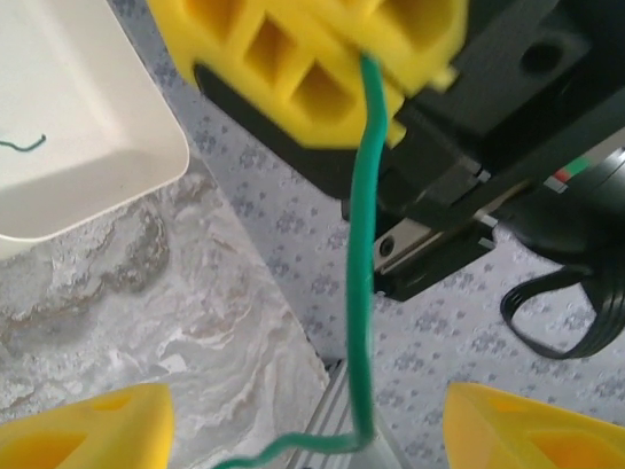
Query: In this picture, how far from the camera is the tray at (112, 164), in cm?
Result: 49.4 centimetres
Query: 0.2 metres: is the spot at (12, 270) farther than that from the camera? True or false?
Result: true
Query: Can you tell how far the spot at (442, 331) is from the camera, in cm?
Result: 69.0 centimetres
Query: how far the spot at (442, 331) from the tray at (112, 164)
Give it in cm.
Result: 51.6 centimetres
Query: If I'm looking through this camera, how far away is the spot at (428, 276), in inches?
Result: 4.4 inches
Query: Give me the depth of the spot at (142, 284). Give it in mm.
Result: 474 millimetres
